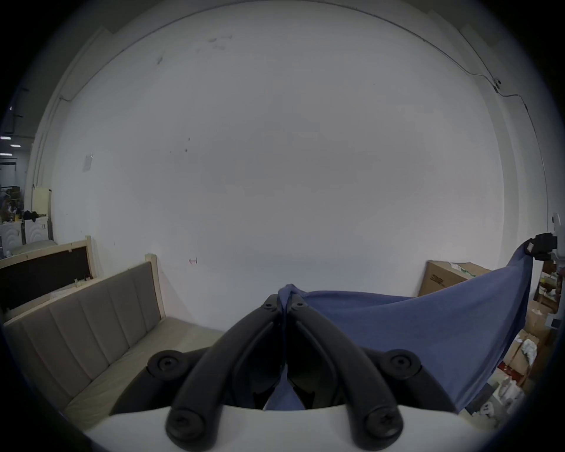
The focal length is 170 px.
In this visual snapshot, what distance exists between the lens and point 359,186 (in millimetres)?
688

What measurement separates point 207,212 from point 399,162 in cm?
97.1

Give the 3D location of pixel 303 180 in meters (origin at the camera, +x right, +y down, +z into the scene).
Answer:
(0.090, -0.197, 0.697)

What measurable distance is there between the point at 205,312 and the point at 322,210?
2.670 feet

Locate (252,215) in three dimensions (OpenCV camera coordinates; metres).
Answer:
(-0.134, -0.051, 0.721)

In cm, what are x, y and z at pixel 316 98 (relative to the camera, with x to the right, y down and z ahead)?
(16.2, -62.3, 64.7)

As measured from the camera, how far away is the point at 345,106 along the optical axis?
64.4cm

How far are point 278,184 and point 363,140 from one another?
0.460 m

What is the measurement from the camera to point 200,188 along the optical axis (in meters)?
0.717

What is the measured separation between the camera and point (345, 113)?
0.650m

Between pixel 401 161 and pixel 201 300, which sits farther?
pixel 201 300

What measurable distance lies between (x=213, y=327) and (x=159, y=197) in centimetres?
77.2

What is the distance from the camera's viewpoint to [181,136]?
2.263ft

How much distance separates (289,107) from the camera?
65.9 cm

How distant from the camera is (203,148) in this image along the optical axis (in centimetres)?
69.5

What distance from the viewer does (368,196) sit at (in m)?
0.691

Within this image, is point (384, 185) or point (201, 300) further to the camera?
point (201, 300)

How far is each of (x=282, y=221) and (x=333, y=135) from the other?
45.8 cm

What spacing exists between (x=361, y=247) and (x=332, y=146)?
47.8 cm

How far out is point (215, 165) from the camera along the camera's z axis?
2.305 feet

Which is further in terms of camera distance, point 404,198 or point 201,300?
point 201,300
